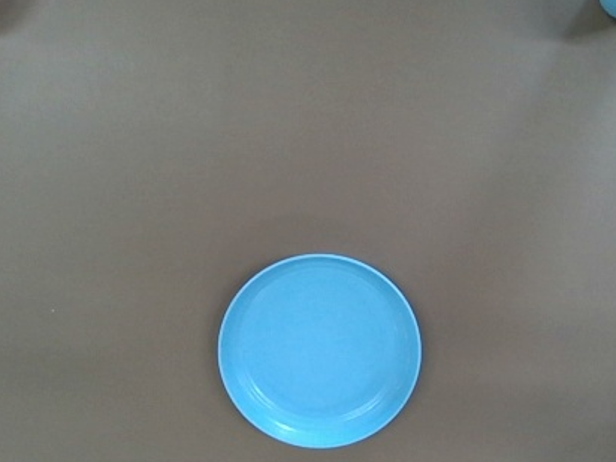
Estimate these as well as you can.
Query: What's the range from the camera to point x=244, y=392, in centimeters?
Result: 57.9 centimeters
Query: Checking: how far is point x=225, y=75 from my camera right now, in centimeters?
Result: 55.9 centimeters
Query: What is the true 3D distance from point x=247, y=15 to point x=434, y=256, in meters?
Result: 0.287 meters
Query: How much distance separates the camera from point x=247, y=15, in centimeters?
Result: 55.3 centimeters
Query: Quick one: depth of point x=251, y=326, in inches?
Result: 22.7 inches
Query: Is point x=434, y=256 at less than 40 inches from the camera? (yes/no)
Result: yes
